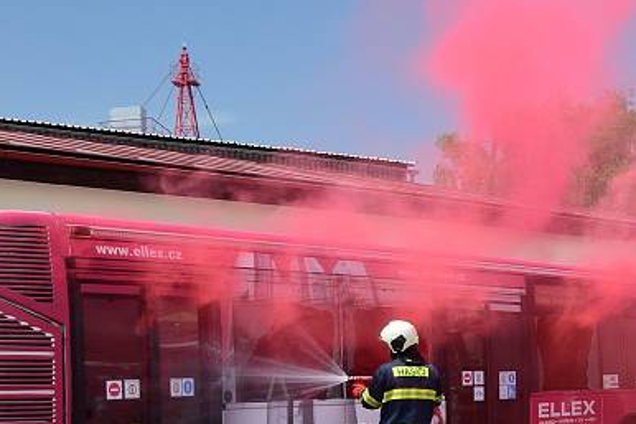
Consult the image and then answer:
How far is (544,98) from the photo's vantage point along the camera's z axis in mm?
13219

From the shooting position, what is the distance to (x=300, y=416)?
11.4 metres

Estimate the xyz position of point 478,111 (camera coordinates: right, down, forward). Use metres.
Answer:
(1.74, -1.09, 13.32)

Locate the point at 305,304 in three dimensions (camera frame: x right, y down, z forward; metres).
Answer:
(-0.12, 0.87, 11.52)

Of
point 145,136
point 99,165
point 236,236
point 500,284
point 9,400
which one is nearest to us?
point 9,400

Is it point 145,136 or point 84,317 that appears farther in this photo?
point 145,136

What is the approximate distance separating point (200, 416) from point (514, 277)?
14.5ft

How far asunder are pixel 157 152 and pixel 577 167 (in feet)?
24.8

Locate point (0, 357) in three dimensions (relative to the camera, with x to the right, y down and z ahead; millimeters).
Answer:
(-2404, 1108, 9493)

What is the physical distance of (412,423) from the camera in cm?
986

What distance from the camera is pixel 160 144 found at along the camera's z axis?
28.9m

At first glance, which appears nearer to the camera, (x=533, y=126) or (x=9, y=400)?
(x=9, y=400)

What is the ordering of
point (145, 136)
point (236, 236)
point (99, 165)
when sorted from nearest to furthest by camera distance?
1. point (236, 236)
2. point (99, 165)
3. point (145, 136)

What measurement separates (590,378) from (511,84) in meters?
3.83

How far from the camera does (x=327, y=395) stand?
1162cm

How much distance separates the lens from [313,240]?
1198 cm

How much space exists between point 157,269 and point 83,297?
0.74 metres

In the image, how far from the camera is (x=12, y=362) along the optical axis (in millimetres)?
9531

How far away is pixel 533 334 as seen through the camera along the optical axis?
13636mm

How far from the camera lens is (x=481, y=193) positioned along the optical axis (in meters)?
15.5

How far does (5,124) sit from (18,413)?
66.8 ft

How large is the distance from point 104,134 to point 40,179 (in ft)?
44.6

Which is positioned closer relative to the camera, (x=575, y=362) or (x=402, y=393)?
(x=402, y=393)
